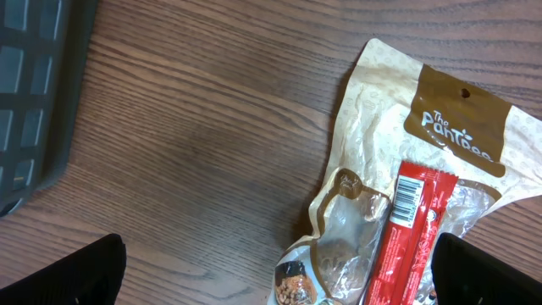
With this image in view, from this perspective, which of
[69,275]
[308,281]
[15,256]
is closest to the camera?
[69,275]

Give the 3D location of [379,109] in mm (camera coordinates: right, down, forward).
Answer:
(74, -30, 189)

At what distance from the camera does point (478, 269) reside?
0.236 feet

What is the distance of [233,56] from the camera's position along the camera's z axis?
0.22 metres

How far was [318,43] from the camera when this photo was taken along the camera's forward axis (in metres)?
0.21

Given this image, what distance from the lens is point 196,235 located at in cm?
24.0

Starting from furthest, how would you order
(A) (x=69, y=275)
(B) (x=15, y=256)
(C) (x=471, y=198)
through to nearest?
(B) (x=15, y=256) > (C) (x=471, y=198) > (A) (x=69, y=275)

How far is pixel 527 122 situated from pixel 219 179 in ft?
0.78

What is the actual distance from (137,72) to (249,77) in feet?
0.31

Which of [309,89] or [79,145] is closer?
[309,89]

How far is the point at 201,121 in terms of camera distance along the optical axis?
0.23 meters

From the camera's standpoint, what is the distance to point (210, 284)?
245mm

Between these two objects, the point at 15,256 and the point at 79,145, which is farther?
the point at 15,256

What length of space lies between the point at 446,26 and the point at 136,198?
0.28 meters

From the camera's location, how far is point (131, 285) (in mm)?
253

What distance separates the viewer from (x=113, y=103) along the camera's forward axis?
23.1 centimetres

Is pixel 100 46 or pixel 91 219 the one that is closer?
pixel 100 46

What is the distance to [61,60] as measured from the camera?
0.645 feet

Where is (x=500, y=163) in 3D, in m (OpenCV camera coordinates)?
(0.152, 0.007, 0.182)

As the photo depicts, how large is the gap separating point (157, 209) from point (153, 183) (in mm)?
24

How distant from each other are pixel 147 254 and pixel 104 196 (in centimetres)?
6.4

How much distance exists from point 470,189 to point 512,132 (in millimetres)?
57

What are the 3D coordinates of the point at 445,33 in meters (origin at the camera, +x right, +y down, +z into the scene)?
(0.129, -0.088, 0.201)
